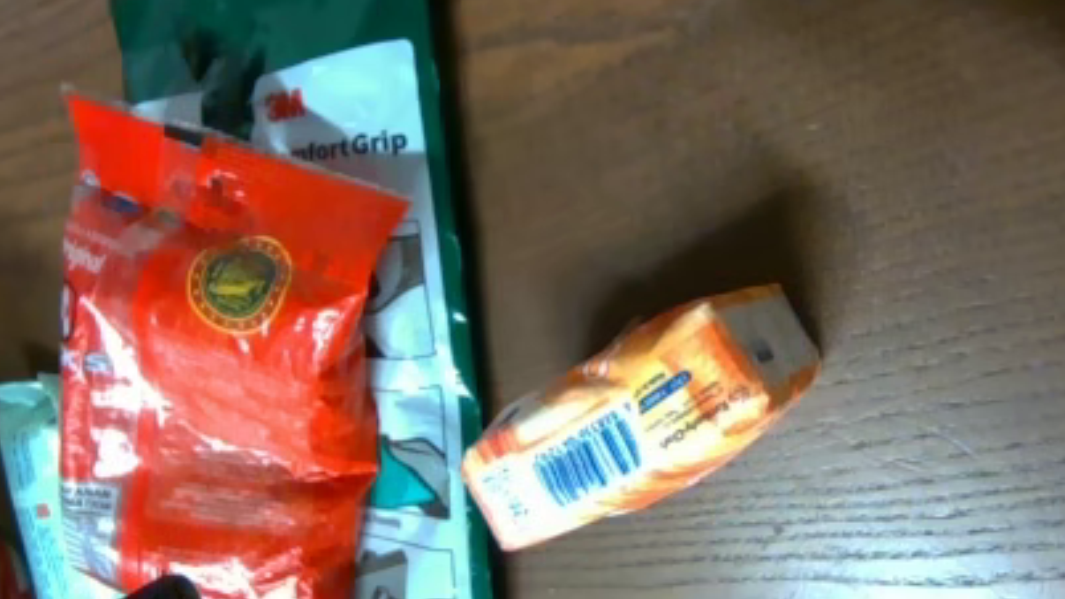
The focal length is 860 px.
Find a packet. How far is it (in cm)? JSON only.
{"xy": [605, 443], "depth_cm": 17.8}
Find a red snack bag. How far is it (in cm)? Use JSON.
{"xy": [226, 239], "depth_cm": 22.4}
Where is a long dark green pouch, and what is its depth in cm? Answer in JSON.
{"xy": [274, 22], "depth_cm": 25.4}
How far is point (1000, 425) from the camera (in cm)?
19.5
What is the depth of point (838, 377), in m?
0.209
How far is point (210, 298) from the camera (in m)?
0.220
